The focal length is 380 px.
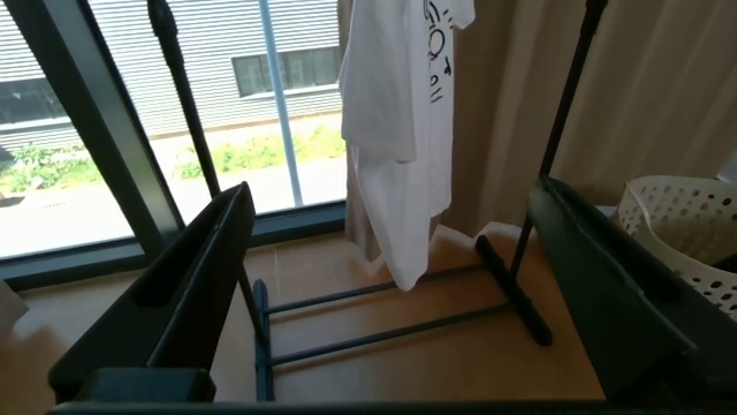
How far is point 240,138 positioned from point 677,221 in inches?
53.92

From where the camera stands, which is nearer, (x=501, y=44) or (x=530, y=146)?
(x=501, y=44)

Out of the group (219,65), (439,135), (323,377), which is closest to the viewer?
(439,135)

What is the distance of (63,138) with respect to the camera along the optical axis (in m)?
1.20

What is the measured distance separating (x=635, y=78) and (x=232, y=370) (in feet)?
4.37

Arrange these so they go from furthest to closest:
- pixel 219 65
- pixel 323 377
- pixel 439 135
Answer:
1. pixel 219 65
2. pixel 323 377
3. pixel 439 135

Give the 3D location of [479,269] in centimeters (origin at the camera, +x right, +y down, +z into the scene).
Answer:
(38.4, 20.9, 123.1)

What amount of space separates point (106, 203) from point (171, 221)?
0.32 m

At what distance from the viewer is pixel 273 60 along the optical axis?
1161 mm

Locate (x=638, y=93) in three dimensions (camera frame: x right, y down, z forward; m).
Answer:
(0.775, -0.309, 1.048)

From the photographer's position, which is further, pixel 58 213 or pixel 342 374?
pixel 58 213

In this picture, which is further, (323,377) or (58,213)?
(58,213)

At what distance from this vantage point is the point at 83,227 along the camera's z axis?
1317mm

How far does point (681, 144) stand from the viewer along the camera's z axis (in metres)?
1.22

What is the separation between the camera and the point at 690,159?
126.8cm

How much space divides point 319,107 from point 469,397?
97.4cm

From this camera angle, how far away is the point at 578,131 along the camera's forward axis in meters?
1.09

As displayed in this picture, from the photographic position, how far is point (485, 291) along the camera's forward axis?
115.7 centimetres

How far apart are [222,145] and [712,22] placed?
4.755 feet

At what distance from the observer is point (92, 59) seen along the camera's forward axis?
875 mm

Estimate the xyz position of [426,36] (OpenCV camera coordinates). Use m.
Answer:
(0.101, -0.261, 0.587)

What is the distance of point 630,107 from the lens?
106.3 cm

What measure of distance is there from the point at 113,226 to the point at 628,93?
168.7 centimetres
